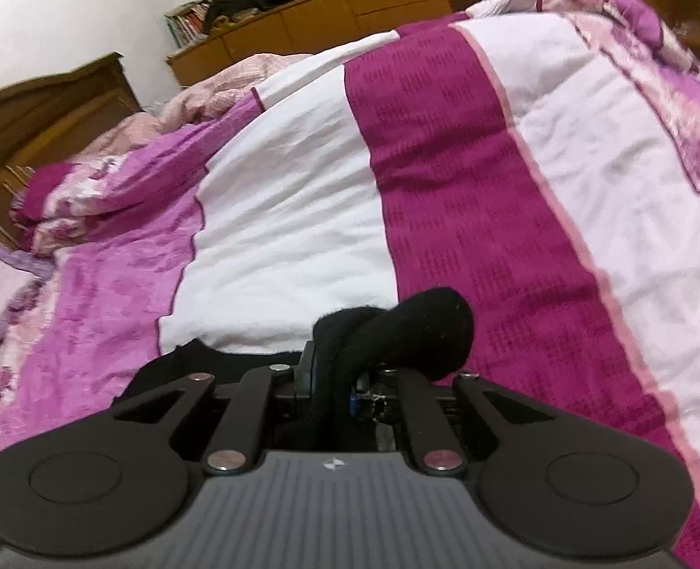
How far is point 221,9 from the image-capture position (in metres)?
1.850

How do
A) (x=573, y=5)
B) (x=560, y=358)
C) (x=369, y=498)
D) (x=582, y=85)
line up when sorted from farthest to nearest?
1. (x=573, y=5)
2. (x=582, y=85)
3. (x=560, y=358)
4. (x=369, y=498)

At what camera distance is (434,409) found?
0.074 metres

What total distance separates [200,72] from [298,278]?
229.6 centimetres

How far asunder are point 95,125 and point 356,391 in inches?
71.77

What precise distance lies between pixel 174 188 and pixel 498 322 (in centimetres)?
60.7

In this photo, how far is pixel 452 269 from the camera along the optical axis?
35.8cm

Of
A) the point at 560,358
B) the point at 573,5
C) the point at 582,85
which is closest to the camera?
the point at 560,358

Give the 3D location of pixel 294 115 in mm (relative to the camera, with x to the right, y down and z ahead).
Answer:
(-77, -237, 476)

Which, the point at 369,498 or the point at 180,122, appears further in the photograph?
the point at 180,122

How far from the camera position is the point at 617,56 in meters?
0.379

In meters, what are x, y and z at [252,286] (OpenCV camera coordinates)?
(-0.117, 0.002, 0.434)

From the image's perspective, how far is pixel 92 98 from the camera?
1.301m

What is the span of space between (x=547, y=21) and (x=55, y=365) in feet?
3.315

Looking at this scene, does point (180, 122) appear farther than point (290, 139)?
Yes

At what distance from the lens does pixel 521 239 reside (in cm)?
35.1

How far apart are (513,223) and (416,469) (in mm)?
363

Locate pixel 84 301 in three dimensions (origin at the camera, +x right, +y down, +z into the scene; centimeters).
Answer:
(-50.0, 3.9, 56.4)

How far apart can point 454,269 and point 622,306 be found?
0.174 meters

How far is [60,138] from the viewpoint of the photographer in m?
1.083

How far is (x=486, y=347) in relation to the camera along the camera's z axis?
0.304 m

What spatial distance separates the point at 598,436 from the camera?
5.8 centimetres

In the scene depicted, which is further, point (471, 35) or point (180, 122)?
point (180, 122)
